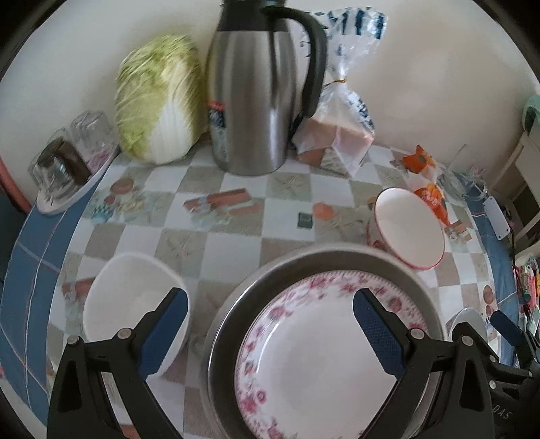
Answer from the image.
[request] What depth does the camera see the wide steel basin at (304, 257) at?
[reply] 18.3 cm
[request] Could you work out the distance between the pink-flowered plate at (321, 358) and the cabbage at (159, 101)?
[reply] 34.4 cm
[request] How far into the scene is the white square bowl at (128, 294), counting from the camera?
[reply] 19.0 cm
[request] Which has more distance from the camera: the cabbage at (159, 101) or the bread bag at (338, 132)?
[reply] the bread bag
[request] Find the distance between the pink-flowered plate at (321, 358) and the camera.
[reply] 16.5 cm
[request] Say which is more distant from the camera: point (376, 344) or the steel thermos jug at (260, 101).
[reply] the steel thermos jug at (260, 101)
